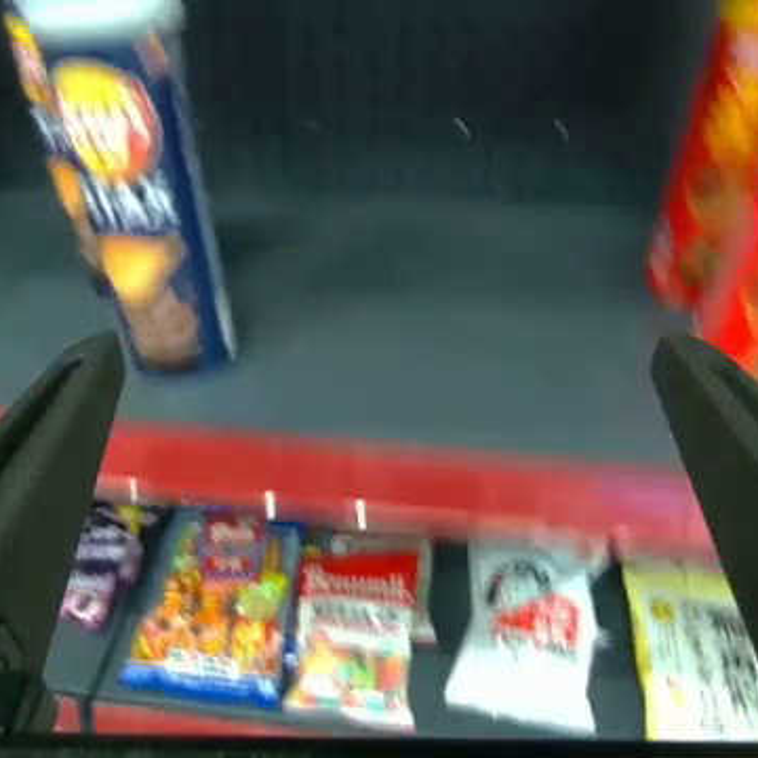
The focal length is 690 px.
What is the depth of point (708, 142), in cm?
40.0
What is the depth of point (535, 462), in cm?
35.8
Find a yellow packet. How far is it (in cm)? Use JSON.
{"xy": [704, 685], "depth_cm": 68.7}
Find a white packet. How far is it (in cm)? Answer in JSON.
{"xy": [527, 653], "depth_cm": 69.3}
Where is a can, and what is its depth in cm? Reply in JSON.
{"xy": [95, 49], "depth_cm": 28.3}
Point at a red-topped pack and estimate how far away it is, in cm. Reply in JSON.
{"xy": [358, 588], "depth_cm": 74.5}
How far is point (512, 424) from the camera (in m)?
0.381
